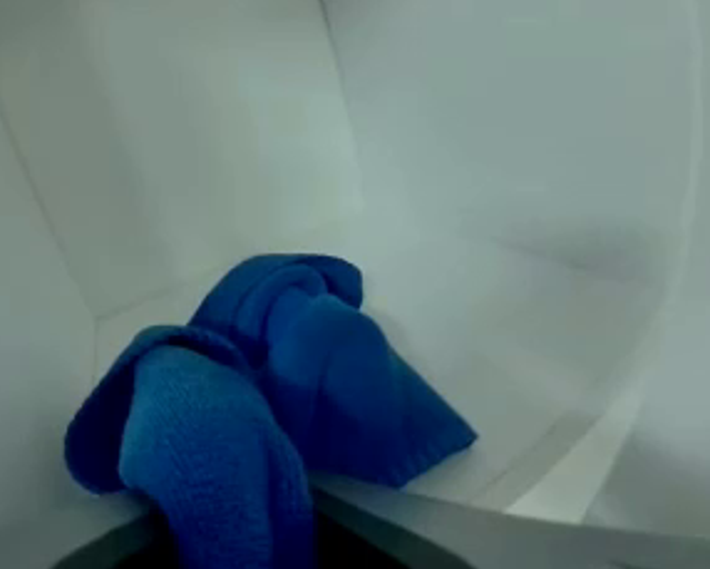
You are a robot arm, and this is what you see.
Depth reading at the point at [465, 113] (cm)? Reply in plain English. 23.2 centimetres.
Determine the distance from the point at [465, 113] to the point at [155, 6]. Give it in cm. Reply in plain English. Straight line: 21.9 centimetres.
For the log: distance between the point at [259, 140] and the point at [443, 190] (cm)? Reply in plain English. 14.2 centimetres
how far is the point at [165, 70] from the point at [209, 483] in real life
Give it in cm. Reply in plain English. They're about 26.4 centimetres apart.
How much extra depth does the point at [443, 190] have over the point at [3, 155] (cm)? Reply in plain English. Estimated 11.6 centimetres.
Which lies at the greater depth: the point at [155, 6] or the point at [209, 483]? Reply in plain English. That's the point at [155, 6].
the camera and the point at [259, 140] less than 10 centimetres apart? No.
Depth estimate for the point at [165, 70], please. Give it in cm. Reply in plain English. Roughly 21.9 centimetres.
